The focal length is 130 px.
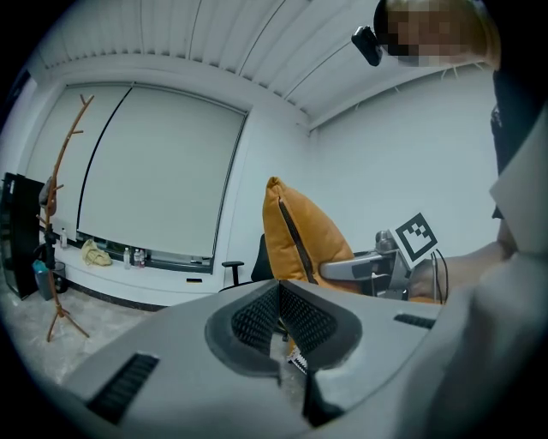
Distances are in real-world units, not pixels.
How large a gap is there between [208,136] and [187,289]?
1664mm

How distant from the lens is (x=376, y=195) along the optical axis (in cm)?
100.9

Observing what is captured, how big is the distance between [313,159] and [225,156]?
1.208 meters

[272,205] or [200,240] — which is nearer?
[272,205]

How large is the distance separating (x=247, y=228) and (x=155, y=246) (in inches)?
39.37

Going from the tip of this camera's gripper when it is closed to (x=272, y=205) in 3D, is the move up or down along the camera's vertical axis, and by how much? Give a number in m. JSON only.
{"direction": "up", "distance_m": 0.070}

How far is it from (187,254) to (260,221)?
2.873 feet

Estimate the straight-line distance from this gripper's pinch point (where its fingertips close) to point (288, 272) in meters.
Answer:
0.072

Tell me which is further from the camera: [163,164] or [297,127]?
[297,127]

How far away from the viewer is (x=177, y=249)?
3.742 feet

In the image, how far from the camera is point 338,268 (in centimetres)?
16.4

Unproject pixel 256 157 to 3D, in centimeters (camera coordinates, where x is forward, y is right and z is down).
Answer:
(141.1, -21.8, -68.3)

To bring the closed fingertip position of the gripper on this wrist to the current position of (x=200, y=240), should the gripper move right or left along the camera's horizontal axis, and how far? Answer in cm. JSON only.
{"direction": "left", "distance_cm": 80.6}

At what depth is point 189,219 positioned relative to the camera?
3.963ft

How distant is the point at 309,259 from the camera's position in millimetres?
174

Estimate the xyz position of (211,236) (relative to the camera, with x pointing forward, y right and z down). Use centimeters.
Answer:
(132.7, -69.3, 21.5)

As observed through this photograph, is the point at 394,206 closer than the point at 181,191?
Yes

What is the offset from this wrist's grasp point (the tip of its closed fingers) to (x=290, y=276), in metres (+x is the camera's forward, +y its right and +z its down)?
(0.064, 0.014, 0.032)

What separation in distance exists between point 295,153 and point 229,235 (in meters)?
1.386

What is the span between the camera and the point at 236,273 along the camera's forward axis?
116.8 cm

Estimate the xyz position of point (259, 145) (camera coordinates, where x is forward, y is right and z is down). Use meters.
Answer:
(1.432, -0.185, -0.852)

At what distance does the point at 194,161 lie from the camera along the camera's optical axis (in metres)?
1.220

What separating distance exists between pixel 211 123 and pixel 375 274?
1.905 m

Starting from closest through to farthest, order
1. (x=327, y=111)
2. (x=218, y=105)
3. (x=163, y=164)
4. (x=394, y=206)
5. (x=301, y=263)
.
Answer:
(x=301, y=263)
(x=394, y=206)
(x=163, y=164)
(x=218, y=105)
(x=327, y=111)

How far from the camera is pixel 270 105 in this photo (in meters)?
1.436

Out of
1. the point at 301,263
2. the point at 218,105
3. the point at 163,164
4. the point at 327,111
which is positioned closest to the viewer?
the point at 301,263

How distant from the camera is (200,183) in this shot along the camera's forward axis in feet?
4.139
